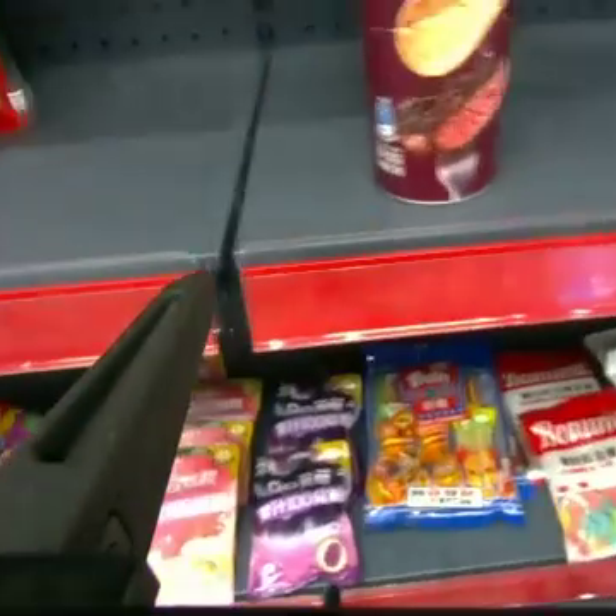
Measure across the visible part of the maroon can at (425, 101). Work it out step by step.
Actual size ≈ 6.1 cm
Edge pixels: (372, 101), (503, 101)
Apparent size = 503 - 372 = 131 px
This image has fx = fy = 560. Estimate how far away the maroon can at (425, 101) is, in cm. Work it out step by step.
Distance from the camera = focal length · actual size / apparent size = 560 · 6.1 / 131 = 26.1 cm
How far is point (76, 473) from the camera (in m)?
0.08
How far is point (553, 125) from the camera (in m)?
0.34
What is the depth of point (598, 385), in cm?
67.1
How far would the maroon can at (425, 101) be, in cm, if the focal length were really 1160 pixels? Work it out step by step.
Distance from the camera = focal length · actual size / apparent size = 1160 · 6.1 / 131 = 54.0 cm
